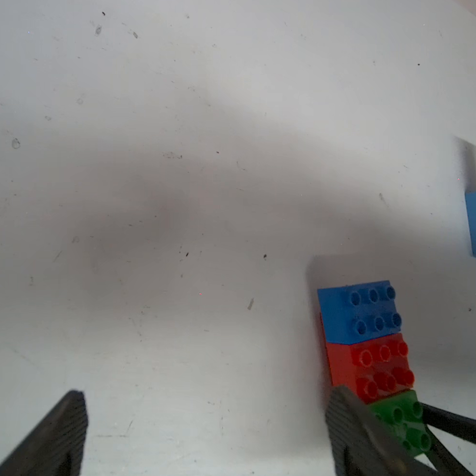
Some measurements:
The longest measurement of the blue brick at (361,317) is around 0.049 m.
